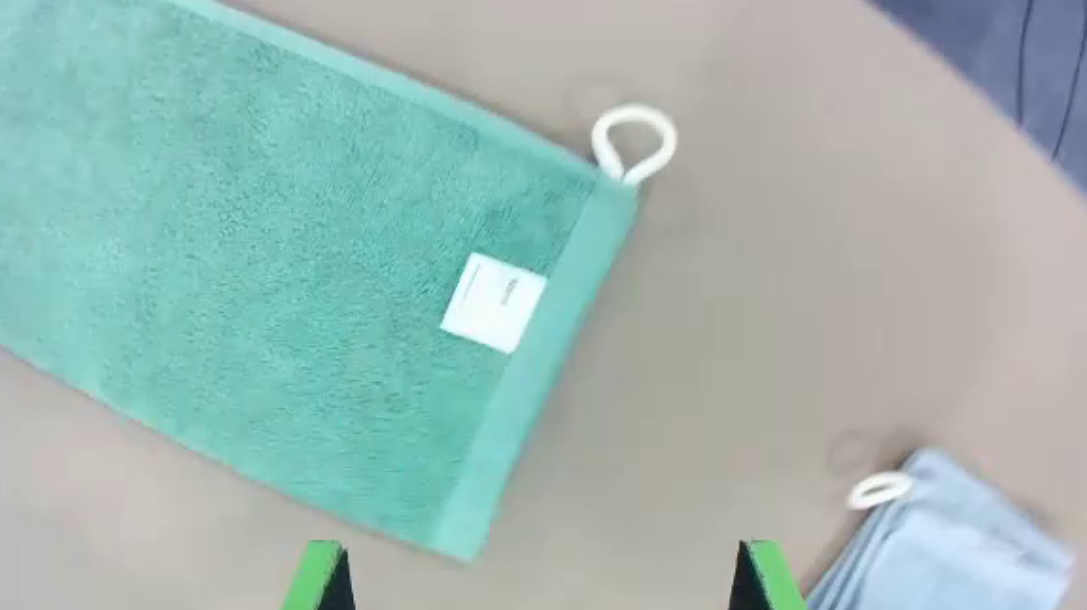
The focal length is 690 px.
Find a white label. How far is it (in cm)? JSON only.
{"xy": [496, 293], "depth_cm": 27.1}
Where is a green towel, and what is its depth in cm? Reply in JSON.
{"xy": [214, 218], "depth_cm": 25.6}
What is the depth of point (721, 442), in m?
0.295
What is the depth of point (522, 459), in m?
0.290
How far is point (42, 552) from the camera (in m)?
0.288
